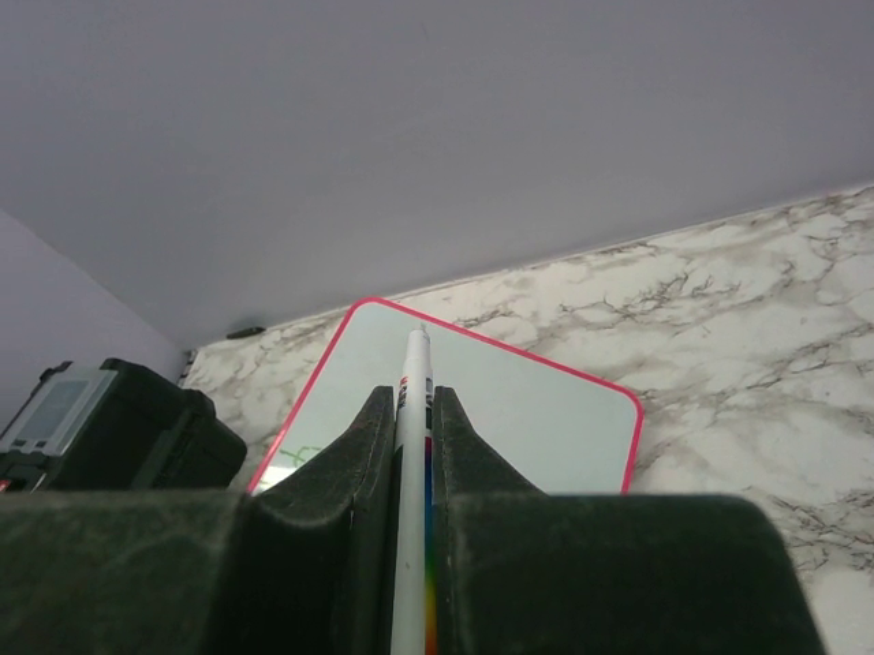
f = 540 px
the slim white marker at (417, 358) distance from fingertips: 2 cm.
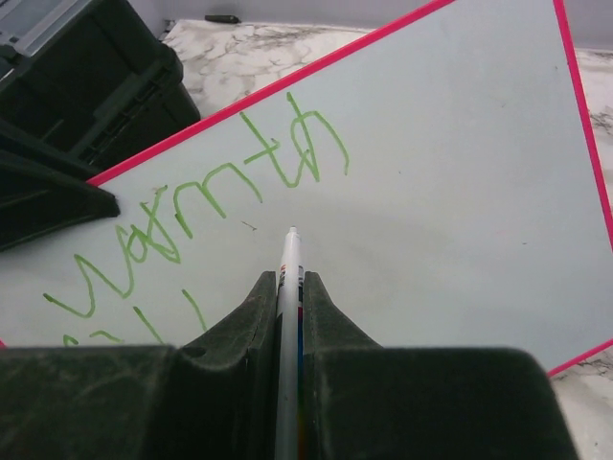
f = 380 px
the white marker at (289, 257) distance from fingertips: 1 cm.
